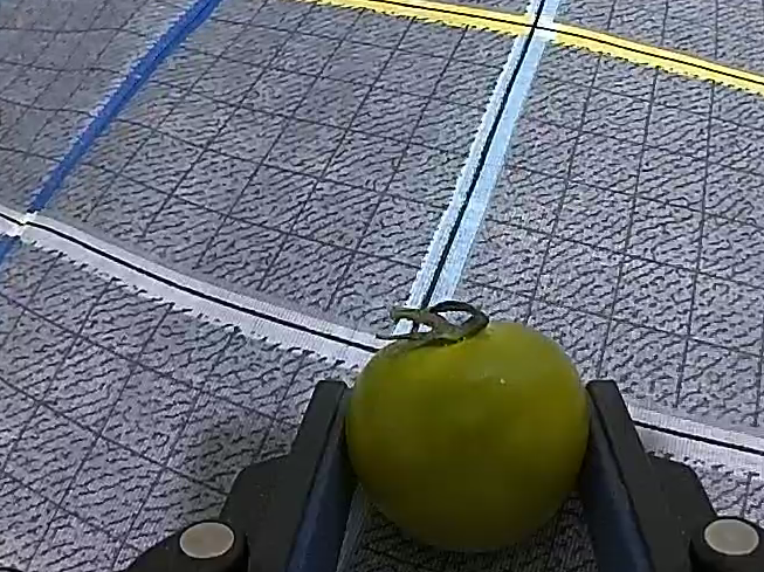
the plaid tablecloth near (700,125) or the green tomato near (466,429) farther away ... The plaid tablecloth.
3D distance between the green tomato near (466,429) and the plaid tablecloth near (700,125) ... 4 in.
